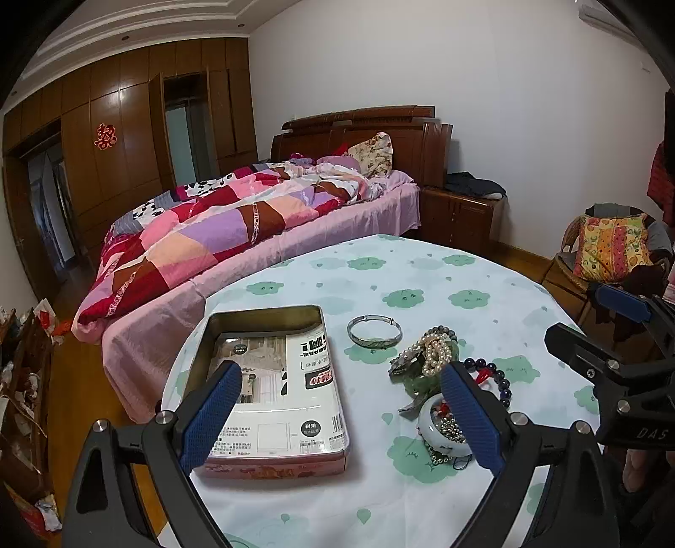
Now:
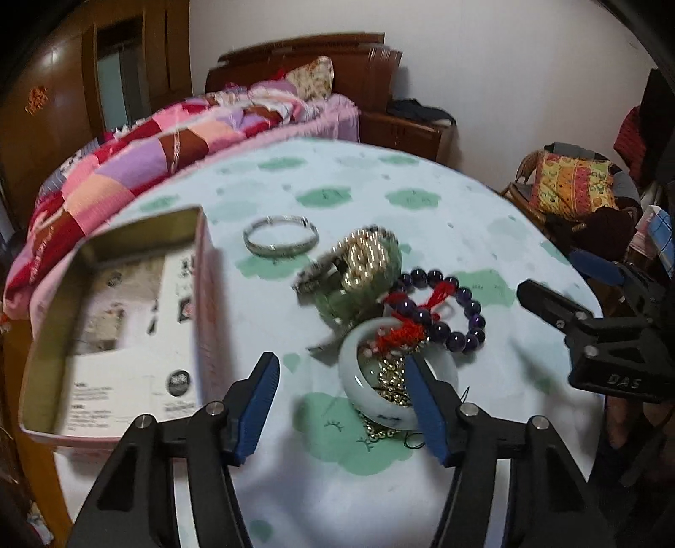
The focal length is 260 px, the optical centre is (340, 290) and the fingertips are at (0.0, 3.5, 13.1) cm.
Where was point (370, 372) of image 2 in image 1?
[436, 424]
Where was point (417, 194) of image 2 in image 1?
[472, 294]
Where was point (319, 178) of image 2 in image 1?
[398, 280]
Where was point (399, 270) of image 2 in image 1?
[457, 360]
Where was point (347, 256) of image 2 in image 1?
[425, 353]
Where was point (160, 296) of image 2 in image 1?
[287, 368]
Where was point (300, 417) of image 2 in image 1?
[392, 450]
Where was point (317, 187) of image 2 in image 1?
[398, 289]
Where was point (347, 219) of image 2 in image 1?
[421, 318]
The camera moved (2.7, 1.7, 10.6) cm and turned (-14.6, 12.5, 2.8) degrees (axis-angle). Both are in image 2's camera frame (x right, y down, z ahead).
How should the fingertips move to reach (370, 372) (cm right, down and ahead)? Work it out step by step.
In image 1: (436, 424)
Lens distortion: too large to triangulate
Depth by eye ≈ 14.5 cm
Right of the camera ≈ 1.8 cm
Down from the camera ≈ 4.7 cm
Offset = (right, down, depth) - fingertips = (1.8, 4.7, 14.5) - (0.0, 3.5, 13.1) = (1.8, 1.2, 1.4) cm
Would the fingertips close on that exact spot? maybe
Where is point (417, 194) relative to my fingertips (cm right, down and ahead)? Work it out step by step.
In image 1: (472, 294)
Lens distortion: too large to triangulate
Depth by eye ≈ 30.0 cm
Right of the camera ≈ 9.7 cm
Down from the camera ≈ -12.1 cm
Offset = (right, down, depth) - fingertips = (9.7, -12.1, 30.0) - (0.0, 3.5, 13.1) = (9.7, -15.6, 16.9) cm
Would the fingertips close on that exact spot? no
